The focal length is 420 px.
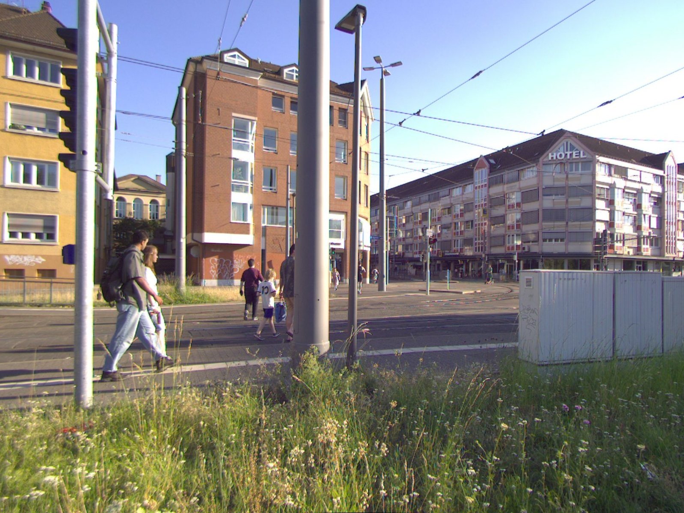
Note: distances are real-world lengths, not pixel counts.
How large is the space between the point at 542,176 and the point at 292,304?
60.5 meters

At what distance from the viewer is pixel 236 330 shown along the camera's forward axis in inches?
361

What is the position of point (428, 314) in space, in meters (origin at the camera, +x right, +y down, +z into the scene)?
(2.52, 1.62, 12.04)

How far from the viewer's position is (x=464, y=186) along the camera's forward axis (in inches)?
2835

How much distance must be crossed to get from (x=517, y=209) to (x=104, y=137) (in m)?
62.4

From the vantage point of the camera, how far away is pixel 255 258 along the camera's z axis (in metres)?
35.8

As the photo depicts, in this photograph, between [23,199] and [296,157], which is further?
[23,199]

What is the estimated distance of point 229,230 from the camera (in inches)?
1333

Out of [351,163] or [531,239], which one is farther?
[531,239]

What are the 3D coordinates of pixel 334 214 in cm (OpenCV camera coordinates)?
(-65, -370, 3874)

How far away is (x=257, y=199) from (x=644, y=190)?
189ft

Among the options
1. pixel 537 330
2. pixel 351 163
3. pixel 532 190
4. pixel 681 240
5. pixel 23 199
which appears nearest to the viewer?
pixel 537 330

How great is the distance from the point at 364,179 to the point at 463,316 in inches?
1306

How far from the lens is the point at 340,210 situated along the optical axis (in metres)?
39.6

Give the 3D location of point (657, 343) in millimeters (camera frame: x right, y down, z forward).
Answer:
(4237, 1125, 5419)

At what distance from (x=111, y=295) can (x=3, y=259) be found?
2852 centimetres

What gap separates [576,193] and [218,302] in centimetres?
5447

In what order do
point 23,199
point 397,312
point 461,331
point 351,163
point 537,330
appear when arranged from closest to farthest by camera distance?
point 537,330 → point 351,163 → point 461,331 → point 397,312 → point 23,199

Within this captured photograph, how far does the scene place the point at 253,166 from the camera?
3585 cm

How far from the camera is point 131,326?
18.0 feet

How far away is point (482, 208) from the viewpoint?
218 ft

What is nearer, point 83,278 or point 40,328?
point 83,278

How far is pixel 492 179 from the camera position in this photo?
65724mm
